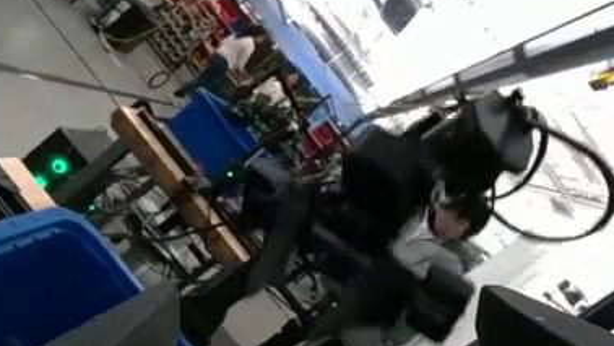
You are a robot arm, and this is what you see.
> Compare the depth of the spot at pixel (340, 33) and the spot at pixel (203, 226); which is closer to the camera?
The spot at pixel (203, 226)
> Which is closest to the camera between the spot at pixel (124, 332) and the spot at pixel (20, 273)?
The spot at pixel (124, 332)
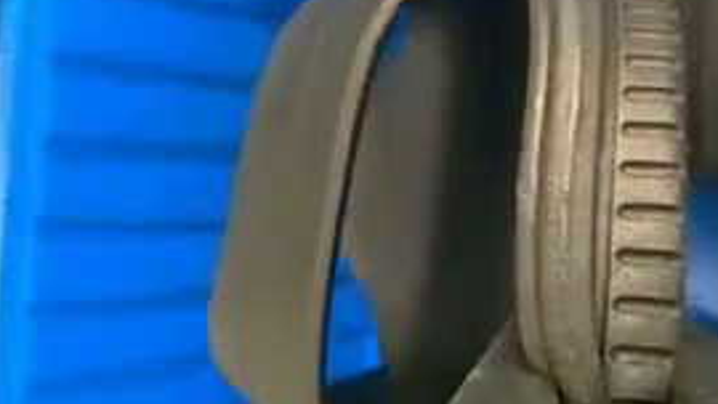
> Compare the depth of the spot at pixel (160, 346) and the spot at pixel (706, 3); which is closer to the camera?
The spot at pixel (706, 3)
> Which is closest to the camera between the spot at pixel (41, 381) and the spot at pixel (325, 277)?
The spot at pixel (325, 277)
